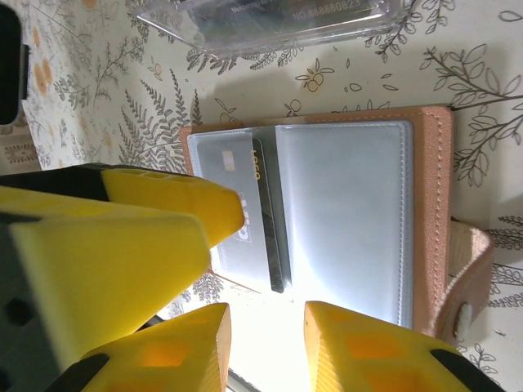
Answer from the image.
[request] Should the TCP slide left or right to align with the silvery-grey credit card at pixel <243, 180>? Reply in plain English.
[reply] The answer is left.
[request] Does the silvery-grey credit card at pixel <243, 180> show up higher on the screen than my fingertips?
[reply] Yes.
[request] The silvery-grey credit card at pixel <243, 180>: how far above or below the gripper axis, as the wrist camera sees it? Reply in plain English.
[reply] A correction of 0.3 inches up.
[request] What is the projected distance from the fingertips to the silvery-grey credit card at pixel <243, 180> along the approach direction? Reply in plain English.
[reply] It's 3.5 inches.
